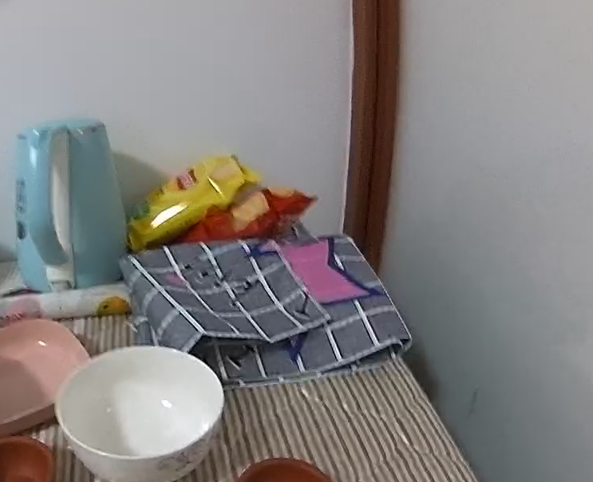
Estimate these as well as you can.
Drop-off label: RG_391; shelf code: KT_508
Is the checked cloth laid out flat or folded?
The checked cloth is folded.
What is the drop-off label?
The drop-off label is RG_391.
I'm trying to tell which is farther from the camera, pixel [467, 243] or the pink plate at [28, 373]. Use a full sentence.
In terms of distance to the camera, between pixel [467, 243] and the pink plate at [28, 373] the larger belongs to pixel [467, 243].
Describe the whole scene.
A table with a striped cover stands in the corner of a room with pale walls and a strip of brown wood trim. On it are a light blue jug, yellow and red snack packets, a folded grey checked cloth with a pink patch, and a rolled printed sheet. Nearer the camera are a white bowl, a pink dish and parts of two reddish-brown dishes.
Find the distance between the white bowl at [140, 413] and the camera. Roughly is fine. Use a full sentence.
From where the picture was taken, the white bowl at [140, 413] is about 358 mm away.
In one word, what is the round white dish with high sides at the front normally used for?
Eating
